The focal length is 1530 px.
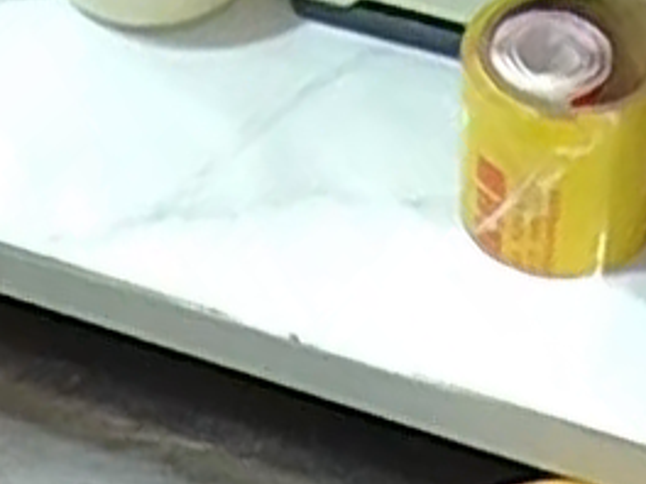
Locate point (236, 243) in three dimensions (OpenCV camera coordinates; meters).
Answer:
(-0.042, 0.001, 0.754)

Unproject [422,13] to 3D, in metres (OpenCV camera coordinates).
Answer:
(0.052, -0.120, 0.811)

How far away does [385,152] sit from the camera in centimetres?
77.8

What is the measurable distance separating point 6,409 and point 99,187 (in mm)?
137

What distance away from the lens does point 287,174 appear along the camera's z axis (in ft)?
2.559

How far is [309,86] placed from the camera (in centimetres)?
81.8

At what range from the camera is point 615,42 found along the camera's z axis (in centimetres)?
69.2

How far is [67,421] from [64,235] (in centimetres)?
11.4

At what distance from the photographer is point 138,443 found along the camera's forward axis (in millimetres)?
800

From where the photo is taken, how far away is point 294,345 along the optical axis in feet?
2.316

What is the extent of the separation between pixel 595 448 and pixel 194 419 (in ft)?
0.773

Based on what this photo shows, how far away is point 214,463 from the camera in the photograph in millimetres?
793

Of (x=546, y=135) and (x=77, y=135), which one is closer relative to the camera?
(x=546, y=135)

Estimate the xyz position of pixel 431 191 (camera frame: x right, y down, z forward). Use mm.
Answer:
(53, -24, 750)

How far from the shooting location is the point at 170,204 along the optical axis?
2.517 feet

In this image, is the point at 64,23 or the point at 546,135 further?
the point at 64,23

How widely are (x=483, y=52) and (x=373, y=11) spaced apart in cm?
17.0

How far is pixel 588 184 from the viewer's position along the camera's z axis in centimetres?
66.0

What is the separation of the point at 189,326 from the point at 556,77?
0.692ft
